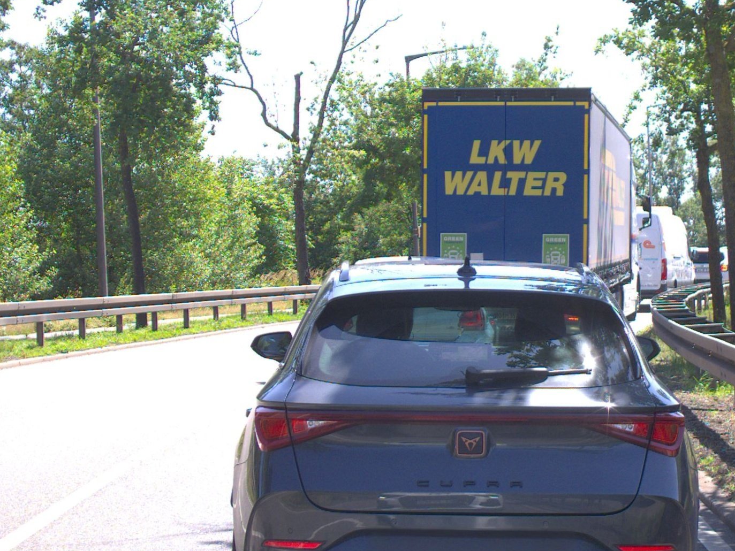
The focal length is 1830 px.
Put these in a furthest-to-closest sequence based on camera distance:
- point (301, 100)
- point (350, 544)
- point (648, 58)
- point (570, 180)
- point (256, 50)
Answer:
point (301, 100) > point (256, 50) > point (648, 58) > point (570, 180) > point (350, 544)

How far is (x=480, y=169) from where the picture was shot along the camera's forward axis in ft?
90.8

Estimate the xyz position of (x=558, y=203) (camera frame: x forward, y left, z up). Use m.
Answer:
(27.45, -2.86, 1.07)

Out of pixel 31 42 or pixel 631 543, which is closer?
pixel 631 543

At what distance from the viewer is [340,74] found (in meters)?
45.8

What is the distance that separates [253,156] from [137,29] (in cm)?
2357

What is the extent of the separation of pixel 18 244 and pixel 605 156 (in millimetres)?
20986

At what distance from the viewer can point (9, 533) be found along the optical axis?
31.8ft

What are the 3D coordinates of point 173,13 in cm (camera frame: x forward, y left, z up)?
(3509, 372, 498)

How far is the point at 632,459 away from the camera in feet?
19.6

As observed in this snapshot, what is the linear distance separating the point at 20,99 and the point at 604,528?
55.5 metres

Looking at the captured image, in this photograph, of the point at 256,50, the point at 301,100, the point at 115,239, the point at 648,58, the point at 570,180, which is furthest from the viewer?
the point at 301,100

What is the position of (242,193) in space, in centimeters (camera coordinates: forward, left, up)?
(5597, 382, 247)

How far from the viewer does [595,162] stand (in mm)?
27200

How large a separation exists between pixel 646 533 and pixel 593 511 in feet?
0.63

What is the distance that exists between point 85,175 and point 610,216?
2212 centimetres

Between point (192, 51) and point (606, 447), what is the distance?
2843 centimetres

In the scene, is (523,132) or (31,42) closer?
(523,132)

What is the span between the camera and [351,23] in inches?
1828

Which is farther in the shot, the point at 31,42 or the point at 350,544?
the point at 31,42

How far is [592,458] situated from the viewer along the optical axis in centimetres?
592

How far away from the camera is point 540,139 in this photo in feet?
90.2

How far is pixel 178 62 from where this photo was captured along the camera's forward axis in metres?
32.9
